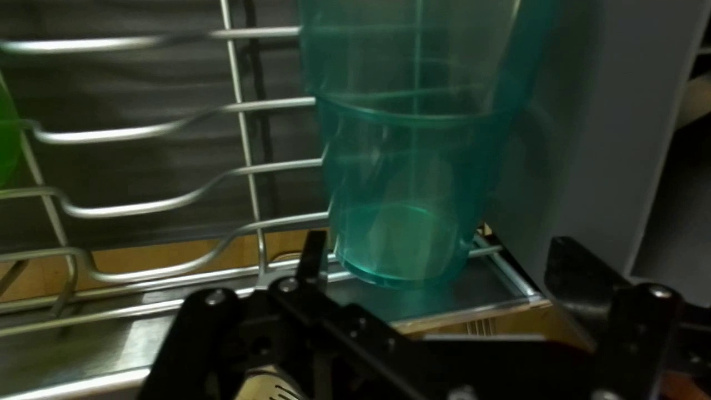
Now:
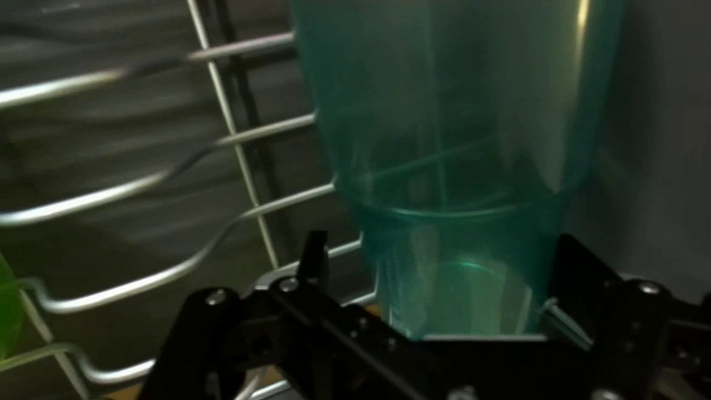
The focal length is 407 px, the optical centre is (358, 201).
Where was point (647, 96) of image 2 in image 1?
[585, 48]
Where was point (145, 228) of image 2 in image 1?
[138, 108]
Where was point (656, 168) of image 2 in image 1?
[583, 116]
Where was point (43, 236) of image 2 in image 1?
[48, 95]
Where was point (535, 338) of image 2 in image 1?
on the gripper
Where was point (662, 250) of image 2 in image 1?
[577, 194]
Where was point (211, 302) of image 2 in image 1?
on the gripper
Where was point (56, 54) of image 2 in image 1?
out of view
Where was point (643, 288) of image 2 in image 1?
on the gripper
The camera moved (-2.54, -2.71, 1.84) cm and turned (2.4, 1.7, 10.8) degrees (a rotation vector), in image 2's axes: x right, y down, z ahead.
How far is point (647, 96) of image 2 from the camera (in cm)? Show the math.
Match in image 1: (585, 48)
Lens distortion: small
With the camera's turn undone = (585, 48) rotated by (-2.4, -1.7, -10.8) degrees = (536, 32)
Shift in x = 536 - 647 = -111 px
Pixels from centre = 536 - 358 = 178 px
Depth = (focal length × move right - pixels from centre × move ahead) / shift = (407 × (-2.54) - 178 × 1.84) / (-111) = (-1033.78 - 327.52) / (-111) = -1361.3 / (-111) = 12.3 cm
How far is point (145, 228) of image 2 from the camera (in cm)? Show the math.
Match in image 1: (138, 108)
Lens distortion: small
With the camera's turn undone = (138, 108) rotated by (-2.4, -1.7, -10.8) degrees = (112, 169)
Shift in y = 169 - 228 = -59 px
Pixels from centre = 169 - 201 = -32 px
Depth = (focal length × move down - pixels from centre × move ahead) / shift = (407 × (-2.71) - (-32) × 1.84) / (-59) = (-1102.97 - (-58.88)) / (-59) = -1044.09 / (-59) = 17.7 cm
